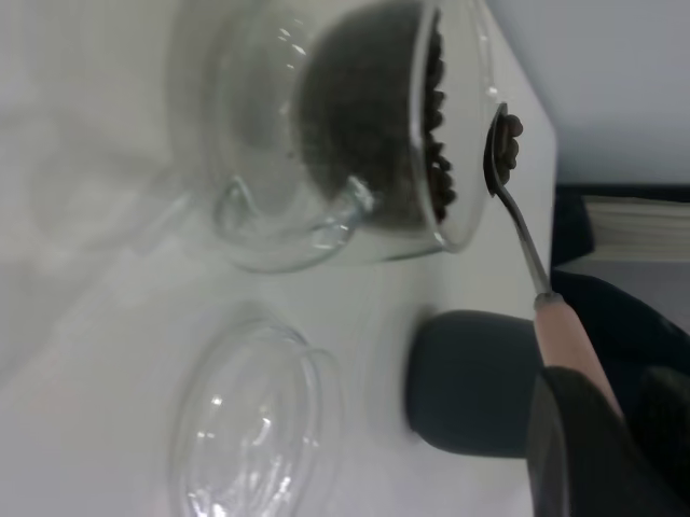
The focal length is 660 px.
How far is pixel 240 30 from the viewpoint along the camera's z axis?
245mm

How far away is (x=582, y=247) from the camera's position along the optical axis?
1465 millimetres

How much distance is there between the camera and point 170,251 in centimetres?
21.4

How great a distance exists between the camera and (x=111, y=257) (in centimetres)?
19.1

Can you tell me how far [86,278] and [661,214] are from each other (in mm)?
1415

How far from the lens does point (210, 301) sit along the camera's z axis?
234mm

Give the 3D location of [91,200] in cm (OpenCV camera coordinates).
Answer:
(-7.2, -1.8, 18.3)

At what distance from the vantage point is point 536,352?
39.1cm

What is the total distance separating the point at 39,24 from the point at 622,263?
154.2cm

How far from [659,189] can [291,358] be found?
1.26 metres

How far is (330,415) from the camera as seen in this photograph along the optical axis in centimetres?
32.4

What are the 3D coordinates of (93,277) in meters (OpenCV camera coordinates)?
(-0.072, 0.003, 0.185)

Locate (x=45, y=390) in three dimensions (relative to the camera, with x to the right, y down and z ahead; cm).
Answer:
(-7.9, 3.2, 17.2)

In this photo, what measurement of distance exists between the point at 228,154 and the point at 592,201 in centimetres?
131.5

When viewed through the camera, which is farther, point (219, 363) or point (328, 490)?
point (328, 490)

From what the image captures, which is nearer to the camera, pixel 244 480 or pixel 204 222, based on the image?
pixel 204 222

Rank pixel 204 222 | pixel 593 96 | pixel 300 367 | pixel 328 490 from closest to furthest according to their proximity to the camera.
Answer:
pixel 204 222, pixel 300 367, pixel 328 490, pixel 593 96

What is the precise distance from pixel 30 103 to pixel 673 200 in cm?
141.0

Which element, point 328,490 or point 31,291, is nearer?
point 31,291

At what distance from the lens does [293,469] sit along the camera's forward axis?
0.29 m

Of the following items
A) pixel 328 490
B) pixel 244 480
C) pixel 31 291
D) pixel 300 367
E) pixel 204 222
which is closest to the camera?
pixel 31 291

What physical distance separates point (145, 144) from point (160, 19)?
0.131 ft

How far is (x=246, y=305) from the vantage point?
0.25 metres
